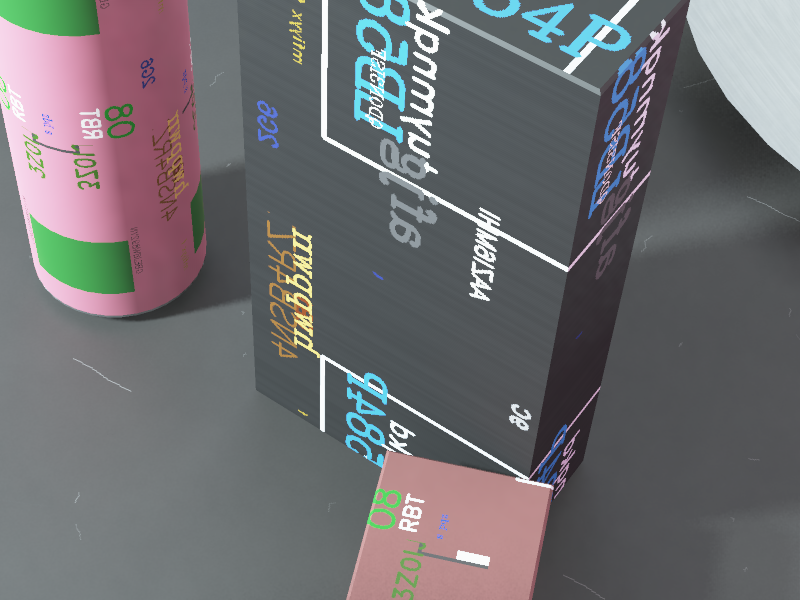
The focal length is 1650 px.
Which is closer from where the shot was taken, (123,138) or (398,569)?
(398,569)

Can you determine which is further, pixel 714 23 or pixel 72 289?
pixel 714 23

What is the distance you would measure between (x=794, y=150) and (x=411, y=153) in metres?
0.210

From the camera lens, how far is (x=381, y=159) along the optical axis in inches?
14.77

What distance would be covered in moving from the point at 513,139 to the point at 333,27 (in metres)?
0.047

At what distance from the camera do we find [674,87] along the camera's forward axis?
0.574 metres

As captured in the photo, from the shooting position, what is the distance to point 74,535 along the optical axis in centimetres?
45.4

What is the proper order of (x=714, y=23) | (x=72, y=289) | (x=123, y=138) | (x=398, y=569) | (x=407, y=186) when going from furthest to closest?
(x=714, y=23)
(x=72, y=289)
(x=123, y=138)
(x=398, y=569)
(x=407, y=186)

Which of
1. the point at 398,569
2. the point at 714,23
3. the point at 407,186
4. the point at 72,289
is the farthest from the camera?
the point at 714,23

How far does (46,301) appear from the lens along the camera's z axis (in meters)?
0.504

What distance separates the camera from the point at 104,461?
46.9 centimetres

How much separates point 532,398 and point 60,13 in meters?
0.148

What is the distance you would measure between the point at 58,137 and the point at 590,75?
0.172 m

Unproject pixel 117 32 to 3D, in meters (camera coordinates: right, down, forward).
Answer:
(-0.070, -0.067, 0.411)

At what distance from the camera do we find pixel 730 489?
18.58 inches

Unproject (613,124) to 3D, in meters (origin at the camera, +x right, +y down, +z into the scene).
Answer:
(0.043, -0.036, 0.336)

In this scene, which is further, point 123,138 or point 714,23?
point 714,23

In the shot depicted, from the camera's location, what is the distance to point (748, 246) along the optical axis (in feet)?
1.738

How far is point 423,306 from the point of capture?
40.4 cm

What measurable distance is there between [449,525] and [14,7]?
0.550 feet

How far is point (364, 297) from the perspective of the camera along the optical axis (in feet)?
1.370

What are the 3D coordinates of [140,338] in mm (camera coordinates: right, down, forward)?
(-78, 12, 497)

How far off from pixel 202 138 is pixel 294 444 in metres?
0.126
